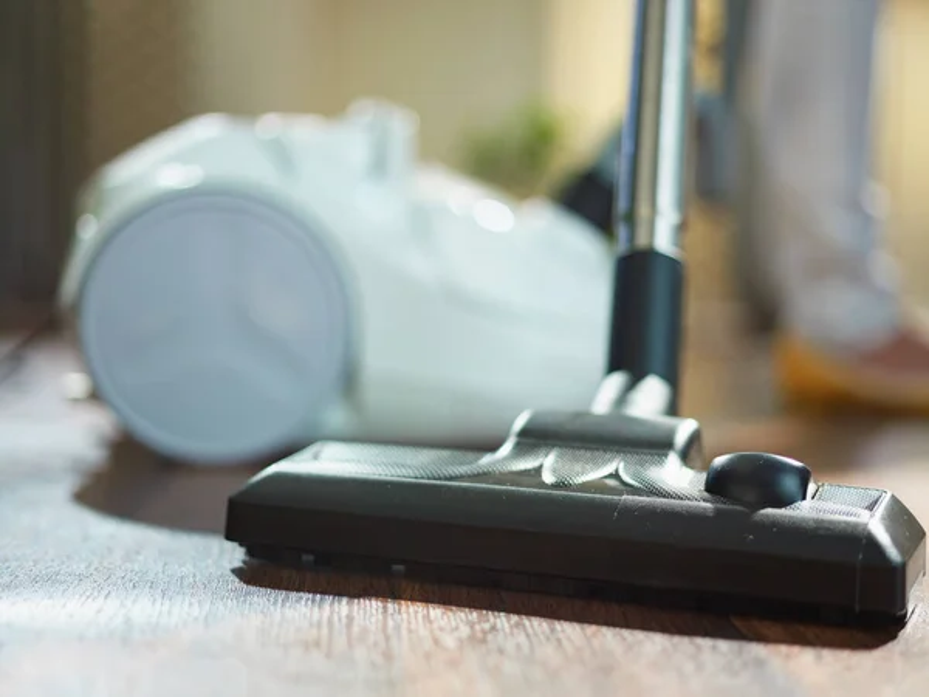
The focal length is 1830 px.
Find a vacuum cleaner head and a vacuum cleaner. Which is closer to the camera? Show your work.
Vacuum cleaner head: pixel (592, 518), depth ≈ 71.8 cm
Vacuum cleaner: pixel (325, 290), depth ≈ 100.8 cm
Comparison: 71.8 < 100.8
Closer: vacuum cleaner head
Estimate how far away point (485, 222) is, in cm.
108.6
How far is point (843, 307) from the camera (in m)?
1.329
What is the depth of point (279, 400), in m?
1.005
